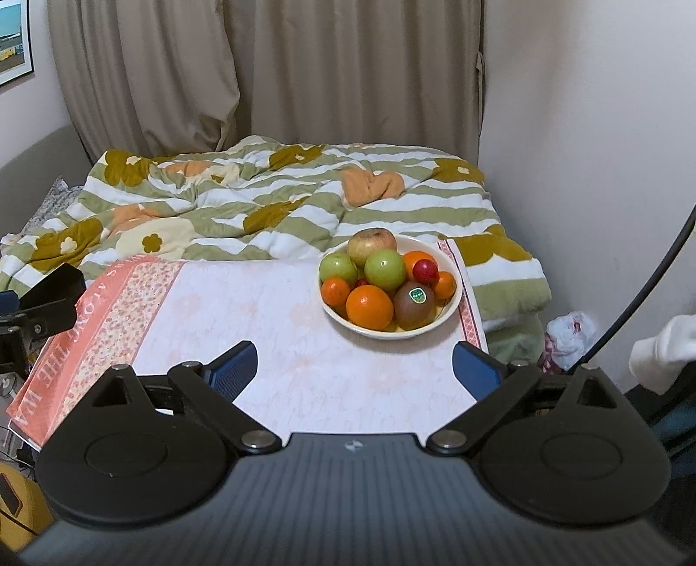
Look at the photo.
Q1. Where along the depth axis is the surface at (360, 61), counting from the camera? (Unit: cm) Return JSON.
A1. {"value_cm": 123.2}

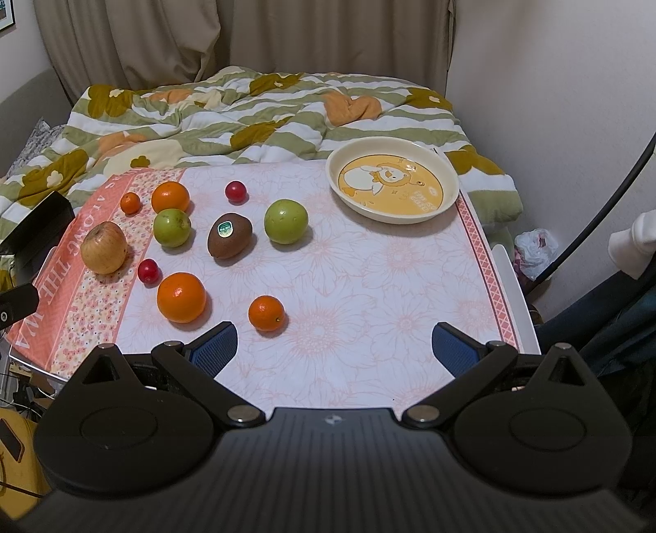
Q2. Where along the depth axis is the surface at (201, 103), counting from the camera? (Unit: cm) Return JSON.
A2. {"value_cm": 103.5}

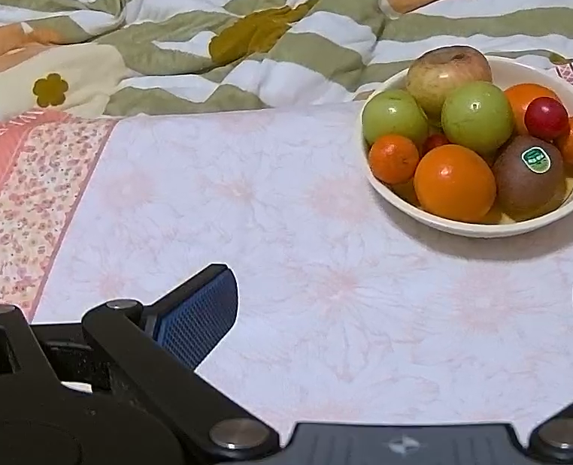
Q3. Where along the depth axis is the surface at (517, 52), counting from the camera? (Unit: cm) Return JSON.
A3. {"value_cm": 76.7}

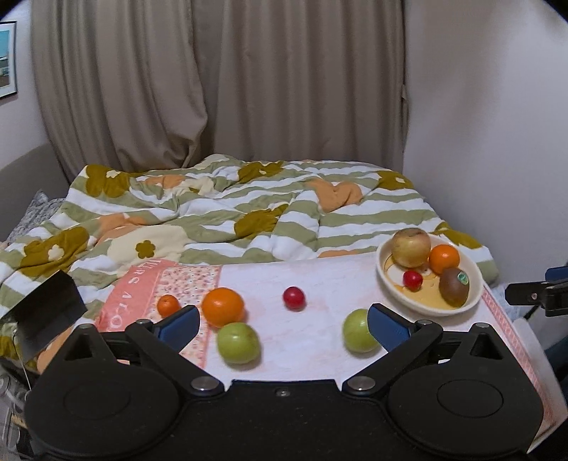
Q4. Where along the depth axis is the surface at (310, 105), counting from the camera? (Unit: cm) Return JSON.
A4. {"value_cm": 129.5}

